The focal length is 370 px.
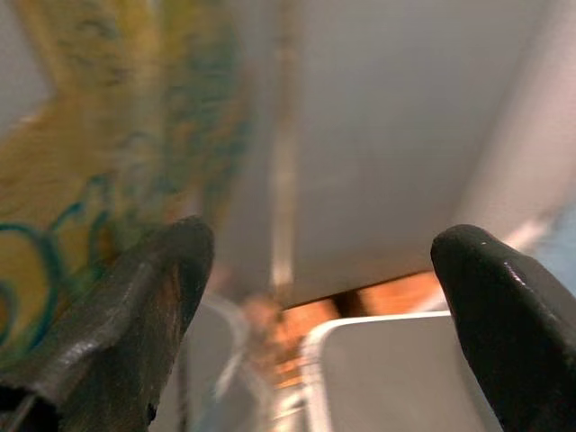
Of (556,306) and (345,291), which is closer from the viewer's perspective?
(556,306)

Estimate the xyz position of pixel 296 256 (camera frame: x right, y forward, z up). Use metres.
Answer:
(0.019, 0.725, -0.091)

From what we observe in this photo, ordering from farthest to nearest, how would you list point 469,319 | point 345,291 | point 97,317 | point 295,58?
point 345,291, point 295,58, point 469,319, point 97,317

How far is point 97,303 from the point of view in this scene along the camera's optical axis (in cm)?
6.1

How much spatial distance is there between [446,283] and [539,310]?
0.033 metres

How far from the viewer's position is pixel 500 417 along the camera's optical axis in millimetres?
74

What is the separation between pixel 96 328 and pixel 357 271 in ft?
2.555

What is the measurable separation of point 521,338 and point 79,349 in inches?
2.97

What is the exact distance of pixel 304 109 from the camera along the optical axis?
50.8 centimetres

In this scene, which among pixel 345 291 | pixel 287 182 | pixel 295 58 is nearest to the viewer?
pixel 295 58

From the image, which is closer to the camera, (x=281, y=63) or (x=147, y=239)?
(x=147, y=239)

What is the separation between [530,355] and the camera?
0.213ft

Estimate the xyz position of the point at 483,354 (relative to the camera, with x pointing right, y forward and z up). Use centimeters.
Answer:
(4.3, 7.9, -3.1)

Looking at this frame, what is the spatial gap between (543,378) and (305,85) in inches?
18.34

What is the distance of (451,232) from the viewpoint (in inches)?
3.74

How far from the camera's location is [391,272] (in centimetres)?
83.8

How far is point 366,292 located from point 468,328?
0.814 meters

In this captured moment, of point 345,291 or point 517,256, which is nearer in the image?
point 517,256

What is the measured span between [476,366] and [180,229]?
7.5cm

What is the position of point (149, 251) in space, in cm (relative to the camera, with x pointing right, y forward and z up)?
(-2.7, 7.3, -0.8)

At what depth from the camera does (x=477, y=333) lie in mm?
81

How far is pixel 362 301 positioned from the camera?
86.2 centimetres

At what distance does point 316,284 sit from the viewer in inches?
31.42
